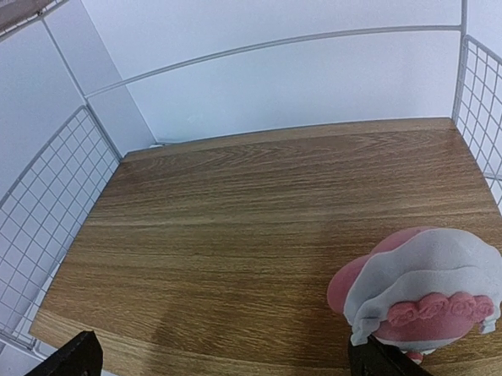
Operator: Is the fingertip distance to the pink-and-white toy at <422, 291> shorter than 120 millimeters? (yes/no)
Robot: yes
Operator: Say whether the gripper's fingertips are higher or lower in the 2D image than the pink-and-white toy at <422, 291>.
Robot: lower
